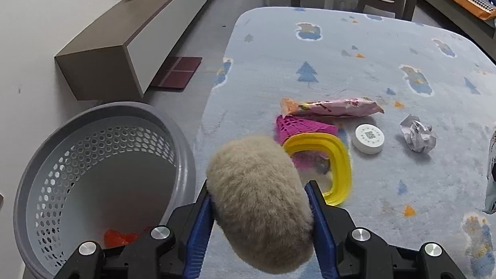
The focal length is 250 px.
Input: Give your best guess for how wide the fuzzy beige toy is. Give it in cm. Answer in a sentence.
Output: The width of the fuzzy beige toy is 3.8 centimeters.
